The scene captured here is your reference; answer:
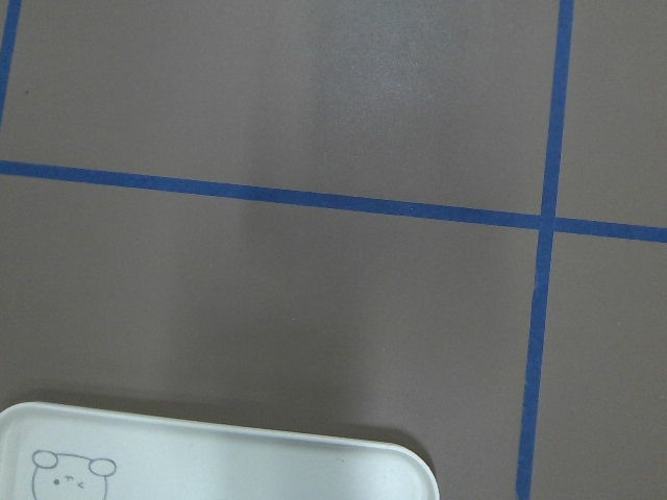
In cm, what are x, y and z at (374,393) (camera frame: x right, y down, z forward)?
(2.8, 10.0, 33.1)

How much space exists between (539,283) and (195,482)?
27.3 centimetres

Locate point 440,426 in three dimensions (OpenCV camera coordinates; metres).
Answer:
(0.073, 0.122, 0.328)

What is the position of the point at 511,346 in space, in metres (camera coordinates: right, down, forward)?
(0.121, 0.067, 0.329)

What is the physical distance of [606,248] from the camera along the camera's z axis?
0.33 m

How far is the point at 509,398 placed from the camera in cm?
32.7

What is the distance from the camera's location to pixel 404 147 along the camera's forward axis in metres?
0.34

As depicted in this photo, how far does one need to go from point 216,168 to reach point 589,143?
0.26m

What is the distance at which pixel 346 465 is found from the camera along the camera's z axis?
0.33 m

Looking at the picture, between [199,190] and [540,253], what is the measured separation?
0.797 feet

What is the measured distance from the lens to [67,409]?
0.33 m

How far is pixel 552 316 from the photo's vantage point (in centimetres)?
32.9

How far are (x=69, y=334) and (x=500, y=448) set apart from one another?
31.1cm

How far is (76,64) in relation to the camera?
35.3 centimetres

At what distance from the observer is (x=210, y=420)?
1.099 ft

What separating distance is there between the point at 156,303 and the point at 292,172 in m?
0.13

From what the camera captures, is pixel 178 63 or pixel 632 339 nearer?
pixel 632 339

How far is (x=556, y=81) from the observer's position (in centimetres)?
33.7

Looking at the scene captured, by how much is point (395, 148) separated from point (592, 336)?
7.35 inches

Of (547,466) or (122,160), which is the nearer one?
(547,466)
